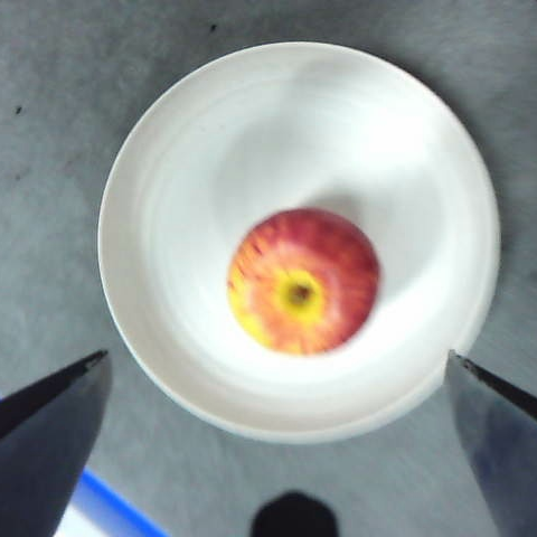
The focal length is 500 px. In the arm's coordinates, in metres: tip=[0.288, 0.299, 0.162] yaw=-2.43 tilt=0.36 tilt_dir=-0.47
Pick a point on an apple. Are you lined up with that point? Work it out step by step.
Apple: pixel (303, 274)
Where the gripper would land: (314, 319)
Offset right in the picture ~ -0.004 m
Offset up in the picture ~ 0.020 m
Picture right, in the arm's axes = (cos(yaw), sin(yaw)) = (cos(-2.43), sin(-2.43)) = (-0.757, -0.653)
Picture up, in the arm's axes = (-sin(yaw), cos(yaw)) = (0.653, -0.757)
Move = offset right * picture right + offset up * picture up = -0.004 * (-0.757, -0.653) + 0.020 * (0.653, -0.757) = (0.016, -0.013) m
New position = tip + move = (0.288, 0.299) + (0.016, -0.013) = (0.304, 0.286) m
Distance to move = sqrt(0.016**2 + (-0.013)**2) = 0.021 m
Lined up (within 0.02 m)? 0.021 >= 0.02, so no
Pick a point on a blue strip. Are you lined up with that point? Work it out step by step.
Blue strip: pixel (112, 514)
Where the gripper would land: (314, 319)
Offset right in the picture ~ -0.128 m
Offset up in the picture ~ -0.135 m
Picture right, in the arm's axes = (cos(yaw), sin(yaw)) = (cos(-2.43), sin(-2.43)) = (-0.757, -0.653)
Picture up, in the arm's axes = (-sin(yaw), cos(yaw)) = (0.653, -0.757)
Move = offset right * picture right + offset up * picture up = -0.128 * (-0.757, -0.653) + (-0.135) * (0.653, -0.757) = (0.009, 0.186) m
New position = tip + move = (0.288, 0.299) + (0.009, 0.186) = (0.297, 0.485) m
Distance to move = sqrt(0.009**2 + 0.186**2) = 0.186 m
Lined up (within 0.02 m)? 0.186 >= 0.02, so no
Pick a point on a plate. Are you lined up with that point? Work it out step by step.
Plate: pixel (275, 128)
Where the gripper would land: (314, 319)
Offset right in the picture ~ -0.027 m
Offset up in the picture ~ 0.094 m
Picture right, in the arm's axes = (cos(yaw), sin(yaw)) = (cos(-2.43), sin(-2.43)) = (-0.757, -0.653)
Picture up, in the arm's axes = (-sin(yaw), cos(yaw)) = (0.653, -0.757)
Move = offset right * picture right + offset up * picture up = -0.027 * (-0.757, -0.653) + 0.094 * (0.653, -0.757) = (0.082, -0.054) m
New position = tip + move = (0.288, 0.299) + (0.082, -0.054) = (0.370, 0.245) m
Distance to move = sqrt(0.082**2 + (-0.054)**2) = 0.098 m
Lined up (within 0.02 m)? 0.098 >= 0.02, so no
